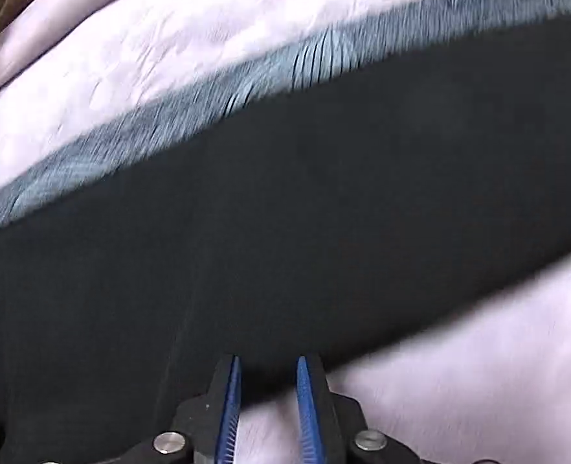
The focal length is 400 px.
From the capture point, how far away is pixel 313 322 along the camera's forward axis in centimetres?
14.8

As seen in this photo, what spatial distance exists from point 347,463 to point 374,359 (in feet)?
0.221

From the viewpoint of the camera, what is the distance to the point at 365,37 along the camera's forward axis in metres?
0.189

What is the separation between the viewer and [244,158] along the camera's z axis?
0.590 ft

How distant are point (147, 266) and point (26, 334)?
0.093 metres

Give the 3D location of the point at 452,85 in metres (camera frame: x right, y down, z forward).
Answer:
(0.077, -0.068, 0.163)

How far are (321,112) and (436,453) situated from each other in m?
0.150

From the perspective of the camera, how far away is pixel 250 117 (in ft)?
0.615

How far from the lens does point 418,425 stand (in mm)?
126

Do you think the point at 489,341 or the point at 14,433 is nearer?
the point at 489,341

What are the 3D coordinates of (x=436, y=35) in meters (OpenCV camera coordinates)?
(0.078, -0.102, 0.176)

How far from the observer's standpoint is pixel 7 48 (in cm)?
32.5

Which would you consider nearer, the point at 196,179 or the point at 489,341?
the point at 489,341

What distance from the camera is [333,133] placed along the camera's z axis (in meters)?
0.171

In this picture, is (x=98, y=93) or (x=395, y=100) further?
(x=98, y=93)

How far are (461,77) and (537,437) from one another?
154 mm

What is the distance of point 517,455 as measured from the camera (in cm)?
10.8

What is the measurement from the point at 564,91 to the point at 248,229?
0.162 metres

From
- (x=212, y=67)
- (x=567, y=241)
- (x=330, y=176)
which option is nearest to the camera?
(x=567, y=241)

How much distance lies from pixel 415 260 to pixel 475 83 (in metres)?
0.090

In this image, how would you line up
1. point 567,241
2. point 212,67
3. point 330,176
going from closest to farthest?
1. point 567,241
2. point 330,176
3. point 212,67

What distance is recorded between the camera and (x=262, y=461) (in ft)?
0.464

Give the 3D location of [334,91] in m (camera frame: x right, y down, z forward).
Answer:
(0.023, -0.067, 0.179)
